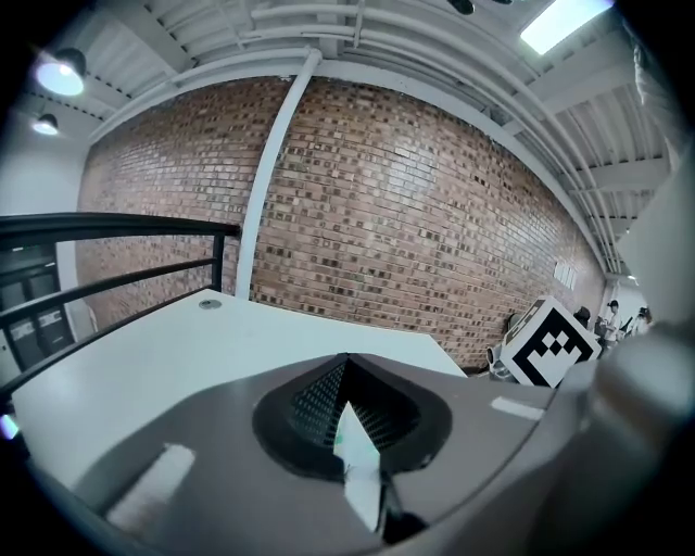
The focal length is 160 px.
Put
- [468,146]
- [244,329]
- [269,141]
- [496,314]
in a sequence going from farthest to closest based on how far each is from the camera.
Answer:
[496,314]
[468,146]
[269,141]
[244,329]

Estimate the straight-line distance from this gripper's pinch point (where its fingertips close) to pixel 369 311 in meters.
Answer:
1.128

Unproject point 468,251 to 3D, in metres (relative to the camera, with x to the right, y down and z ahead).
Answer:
(0.987, -0.199, 1.156)

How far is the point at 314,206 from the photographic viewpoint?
1048mm

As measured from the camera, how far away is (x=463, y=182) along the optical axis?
1049 mm

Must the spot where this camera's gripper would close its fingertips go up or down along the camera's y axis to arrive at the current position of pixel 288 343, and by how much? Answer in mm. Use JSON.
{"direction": "down", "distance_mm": 102}

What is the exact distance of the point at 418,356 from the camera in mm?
400

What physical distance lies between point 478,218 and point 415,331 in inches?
42.76

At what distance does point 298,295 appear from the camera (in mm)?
1158

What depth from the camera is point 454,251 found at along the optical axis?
1.150 metres

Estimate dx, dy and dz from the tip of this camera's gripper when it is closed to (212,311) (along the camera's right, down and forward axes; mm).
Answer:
(-367, 41, 247)

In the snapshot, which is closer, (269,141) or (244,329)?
(244,329)

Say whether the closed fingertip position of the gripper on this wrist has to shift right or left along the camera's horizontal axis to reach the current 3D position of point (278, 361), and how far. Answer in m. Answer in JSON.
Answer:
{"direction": "left", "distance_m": 0.142}

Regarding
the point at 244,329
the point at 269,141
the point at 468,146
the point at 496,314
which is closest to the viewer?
the point at 244,329

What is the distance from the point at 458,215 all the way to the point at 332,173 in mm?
1002

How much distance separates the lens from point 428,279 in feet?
3.880

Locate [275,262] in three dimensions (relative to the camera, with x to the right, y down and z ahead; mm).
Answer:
(-514, -96, 1104)

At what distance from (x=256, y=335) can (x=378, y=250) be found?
3.108 ft

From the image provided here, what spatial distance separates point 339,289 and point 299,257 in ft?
1.180

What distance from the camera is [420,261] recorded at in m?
1.152

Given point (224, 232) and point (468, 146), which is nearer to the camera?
point (224, 232)

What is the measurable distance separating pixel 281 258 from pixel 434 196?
121.0 centimetres

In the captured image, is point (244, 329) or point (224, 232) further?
point (224, 232)

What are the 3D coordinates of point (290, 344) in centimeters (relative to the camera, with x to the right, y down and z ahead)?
(-12.9, 15.7, 34.3)

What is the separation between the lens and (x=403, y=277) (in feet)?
3.836

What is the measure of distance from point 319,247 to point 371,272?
0.404 meters

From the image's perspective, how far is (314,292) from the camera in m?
1.159
